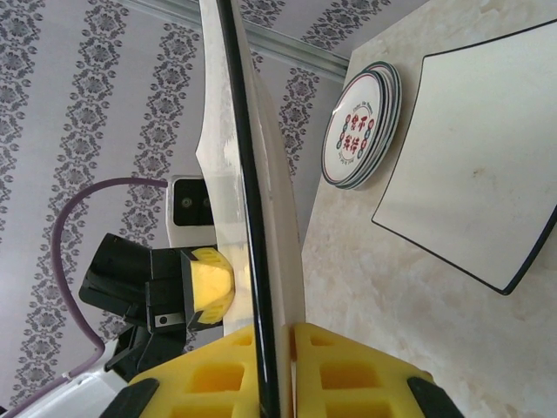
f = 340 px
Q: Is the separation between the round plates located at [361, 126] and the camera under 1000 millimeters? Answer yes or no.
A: yes
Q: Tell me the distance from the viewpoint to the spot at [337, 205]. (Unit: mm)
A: Somewhere near 615 millimeters.
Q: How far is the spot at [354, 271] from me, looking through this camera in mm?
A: It's 512 millimeters away.
